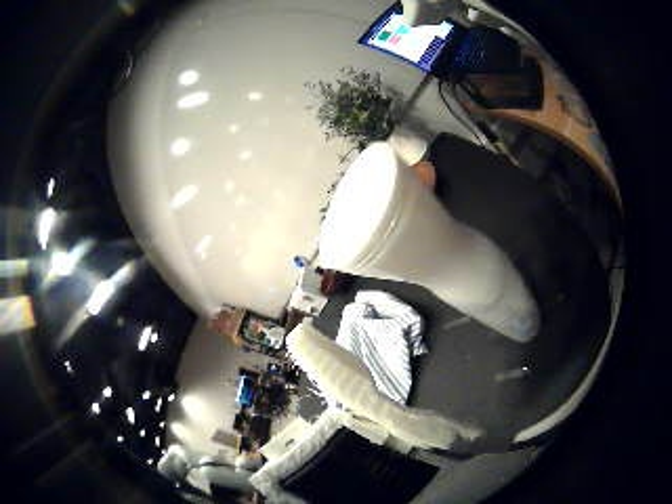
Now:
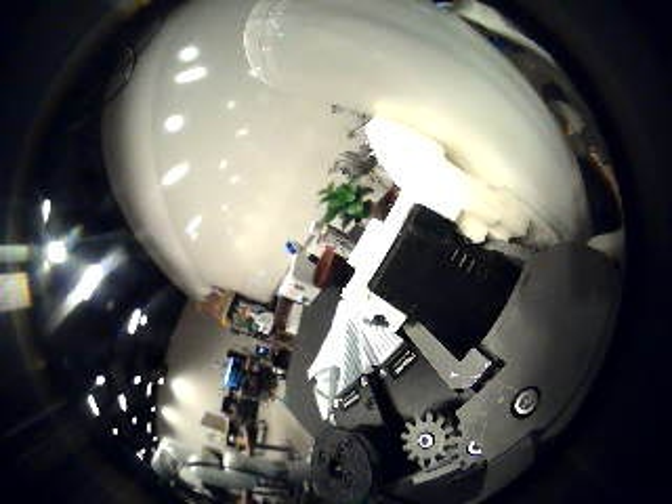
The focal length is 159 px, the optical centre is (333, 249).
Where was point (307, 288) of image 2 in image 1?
[315, 299]
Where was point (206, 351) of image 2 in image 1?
[218, 369]
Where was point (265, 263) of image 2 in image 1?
[275, 278]
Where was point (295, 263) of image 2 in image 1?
[303, 276]
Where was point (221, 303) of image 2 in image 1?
[232, 319]
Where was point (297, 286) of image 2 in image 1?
[305, 297]
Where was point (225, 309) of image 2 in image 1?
[236, 326]
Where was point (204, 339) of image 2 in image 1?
[215, 357]
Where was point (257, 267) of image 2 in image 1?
[266, 283]
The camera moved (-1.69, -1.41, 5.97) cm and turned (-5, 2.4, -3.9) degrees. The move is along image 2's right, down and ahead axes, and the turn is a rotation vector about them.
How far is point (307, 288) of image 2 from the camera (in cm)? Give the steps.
Same point in image 1: (315, 299)
Lens distortion: small
Corrected for the turn = (315, 299) rotated by (5, -2.4, 3.9) degrees = (306, 283)
Parallax in y = 283 - 288 = -5 px, too small to triangulate
Depth by eye ≈ 78.9 cm
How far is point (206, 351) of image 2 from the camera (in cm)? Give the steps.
Same point in image 1: (218, 369)
Lens distortion: too large to triangulate
Depth by eye ≈ 406.9 cm
